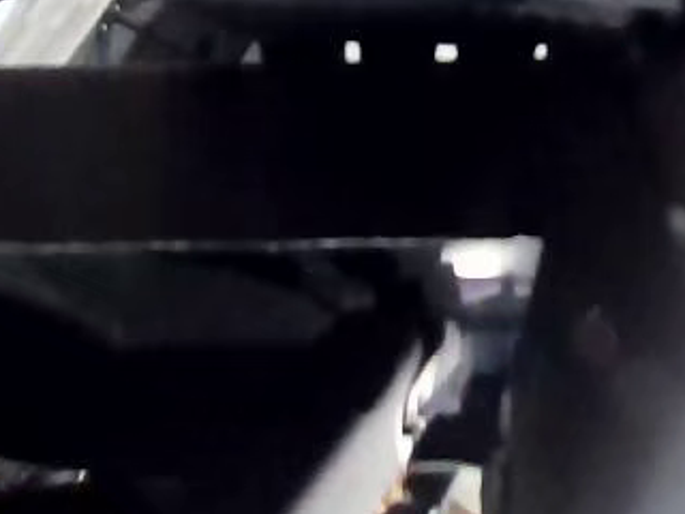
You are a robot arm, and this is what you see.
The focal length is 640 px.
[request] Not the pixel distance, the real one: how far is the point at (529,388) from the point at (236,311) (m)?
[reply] 0.061 m
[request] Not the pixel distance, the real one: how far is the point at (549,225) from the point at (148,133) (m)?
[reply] 0.059 m
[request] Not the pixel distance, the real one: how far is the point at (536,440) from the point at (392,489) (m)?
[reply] 0.046 m
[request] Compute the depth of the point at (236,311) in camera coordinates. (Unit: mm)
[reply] 125 mm
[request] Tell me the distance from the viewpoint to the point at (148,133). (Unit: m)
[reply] 0.097 m
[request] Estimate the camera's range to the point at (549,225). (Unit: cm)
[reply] 8.0 cm
